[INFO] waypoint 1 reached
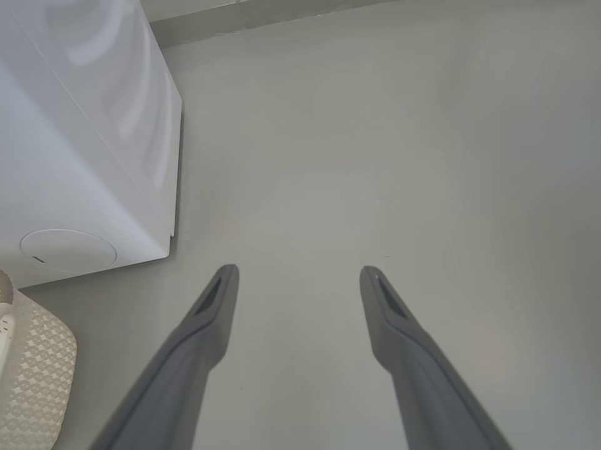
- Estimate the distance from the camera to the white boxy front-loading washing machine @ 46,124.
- About 263 millimeters.
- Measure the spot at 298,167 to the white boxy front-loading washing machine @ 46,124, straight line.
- About 383 millimeters.
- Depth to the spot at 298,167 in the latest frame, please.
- About 579 millimeters.
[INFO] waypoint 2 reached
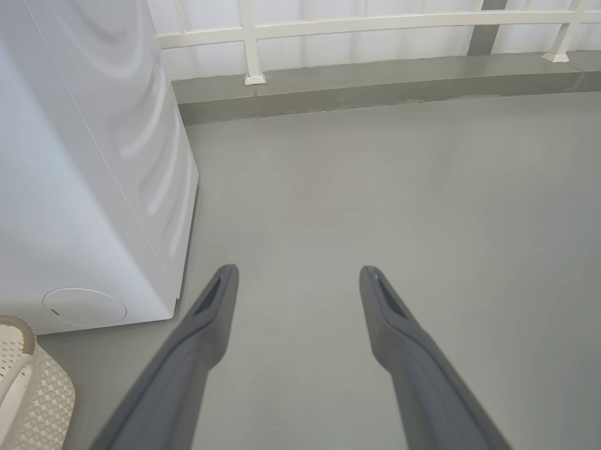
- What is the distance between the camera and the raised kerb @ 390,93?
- About 1097 millimeters.
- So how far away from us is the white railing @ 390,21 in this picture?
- About 1075 millimeters.
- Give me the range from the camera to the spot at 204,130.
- About 1041 millimeters.
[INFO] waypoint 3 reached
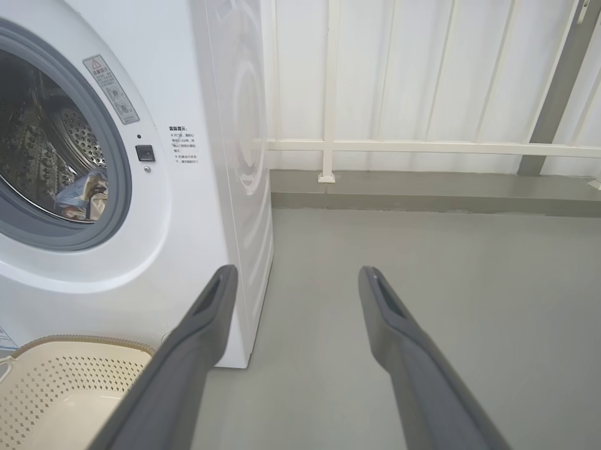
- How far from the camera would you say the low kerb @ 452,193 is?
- About 1250 millimeters.
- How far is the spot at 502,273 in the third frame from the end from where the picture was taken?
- About 416 millimeters.
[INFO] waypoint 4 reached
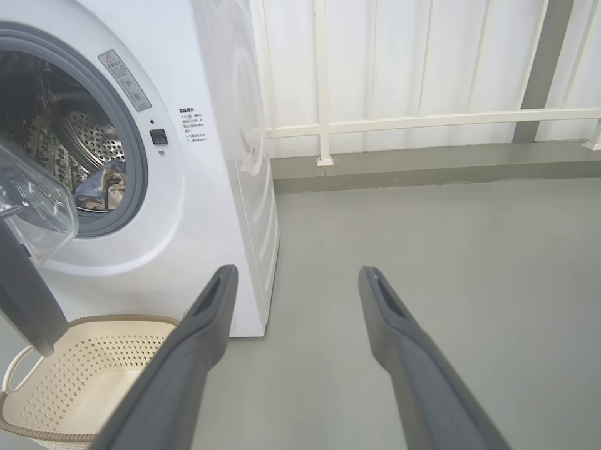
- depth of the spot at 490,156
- About 1334 millimeters.
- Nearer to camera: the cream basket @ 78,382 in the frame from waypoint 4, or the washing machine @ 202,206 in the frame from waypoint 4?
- The washing machine.
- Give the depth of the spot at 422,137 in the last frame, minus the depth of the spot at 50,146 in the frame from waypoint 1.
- 1206 millimeters.
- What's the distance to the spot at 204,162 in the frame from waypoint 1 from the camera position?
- About 612 millimeters.
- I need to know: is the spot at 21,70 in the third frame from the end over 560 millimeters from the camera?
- No.
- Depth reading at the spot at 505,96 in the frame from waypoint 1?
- About 644 millimeters.
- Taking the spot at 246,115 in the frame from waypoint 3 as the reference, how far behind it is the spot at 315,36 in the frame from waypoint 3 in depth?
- About 623 millimeters.
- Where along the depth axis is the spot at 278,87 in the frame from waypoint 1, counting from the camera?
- About 746 millimeters.
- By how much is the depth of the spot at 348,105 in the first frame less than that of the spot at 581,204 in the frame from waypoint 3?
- 530 millimeters.
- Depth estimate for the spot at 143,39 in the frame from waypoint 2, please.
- About 529 millimeters.
